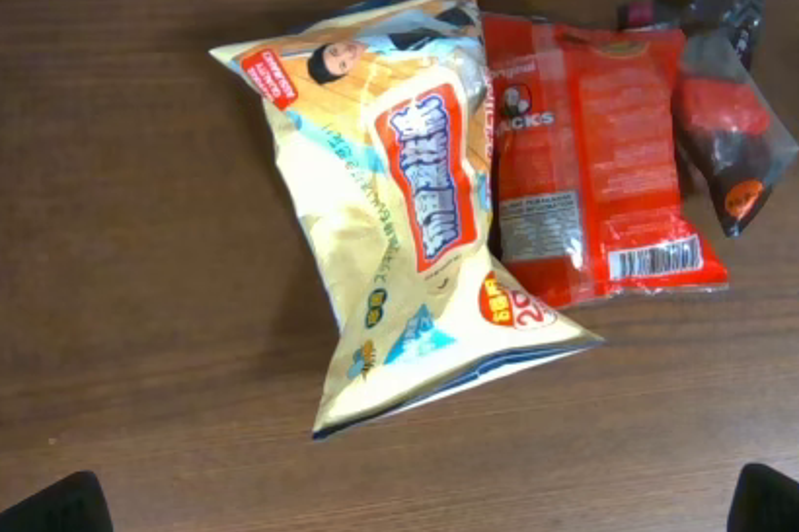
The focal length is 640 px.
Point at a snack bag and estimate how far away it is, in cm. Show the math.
Location: (373, 86)
Opposite edges: (333, 18), (457, 390)
Span in pixels = √((457 − 333)² + (390 − 18)²) = 392 px
True span ≈ 18.2 cm
Depth = focal length × true span / span in pixels = 640 × 18.2 / 392 = 29.7 cm
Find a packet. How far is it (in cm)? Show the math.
Location: (741, 149)
Opposite edges: (686, 45), (767, 199)
Span in pixels = √((767 − 686)² + (199 − 45)²) = 174 px
True span ≈ 9.4 cm
Depth = focal length × true span / span in pixels = 640 × 9.4 / 174 = 34.6 cm
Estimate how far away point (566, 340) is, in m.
0.274
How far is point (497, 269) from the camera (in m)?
0.271
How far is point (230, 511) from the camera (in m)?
0.312
